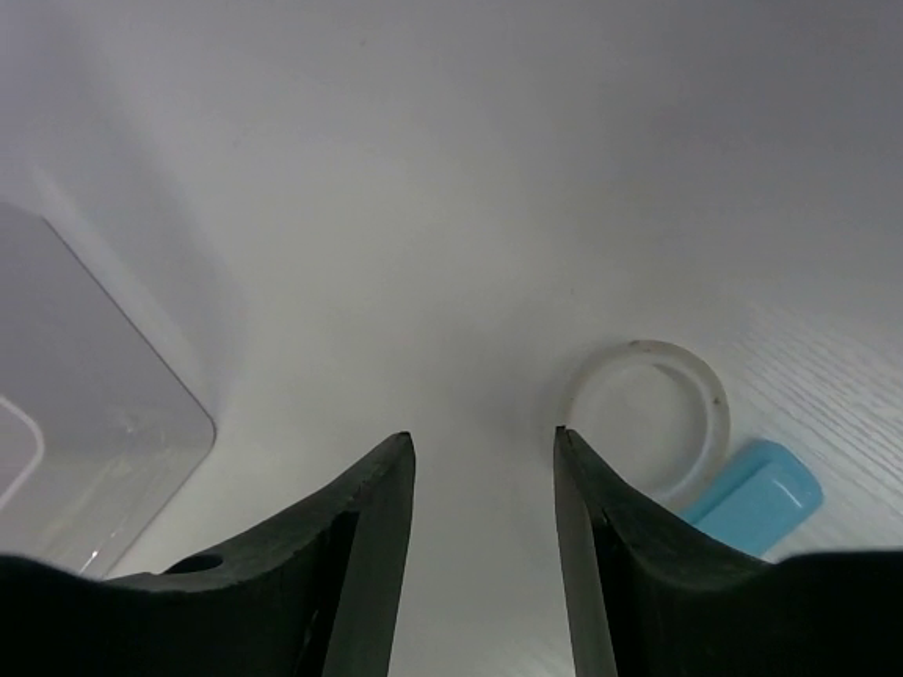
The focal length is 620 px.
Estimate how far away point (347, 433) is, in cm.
21.6
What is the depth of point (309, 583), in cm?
6.9
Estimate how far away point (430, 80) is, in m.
0.215
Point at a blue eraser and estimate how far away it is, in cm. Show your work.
Position in the image: (764, 491)
Endpoints: (722, 470), (786, 534)
Apparent span = √((786 − 722)² + (534 − 470)²) = 91 px
Real span ≈ 2.4 cm
Depth = focal length × real span / apparent span = 620 × 2.4 / 91 = 16.4 cm
